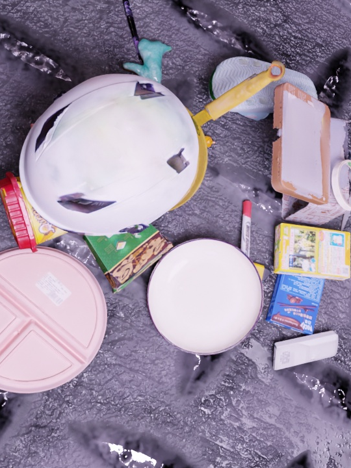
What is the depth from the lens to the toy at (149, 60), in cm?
107.2
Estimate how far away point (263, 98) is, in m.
1.080
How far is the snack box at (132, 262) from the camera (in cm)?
93.9
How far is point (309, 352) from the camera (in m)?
1.036
